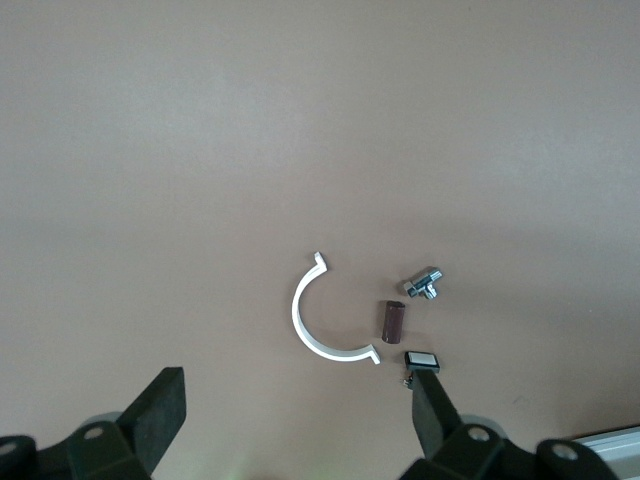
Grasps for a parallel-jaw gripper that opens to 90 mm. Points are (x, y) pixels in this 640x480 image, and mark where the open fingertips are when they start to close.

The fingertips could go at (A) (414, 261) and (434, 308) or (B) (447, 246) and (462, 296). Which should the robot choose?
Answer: A

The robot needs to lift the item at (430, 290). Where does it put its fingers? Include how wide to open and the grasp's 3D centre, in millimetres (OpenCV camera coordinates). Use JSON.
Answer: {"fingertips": [[416, 269], [434, 300]], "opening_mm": 58, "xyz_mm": [159, 63, 602]}

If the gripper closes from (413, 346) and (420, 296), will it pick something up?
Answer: No

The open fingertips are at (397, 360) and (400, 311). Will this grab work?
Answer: No

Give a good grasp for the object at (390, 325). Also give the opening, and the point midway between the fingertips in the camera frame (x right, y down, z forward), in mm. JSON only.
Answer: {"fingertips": [[377, 318], [407, 321]], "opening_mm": 47, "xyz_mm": [109, 120, 614]}

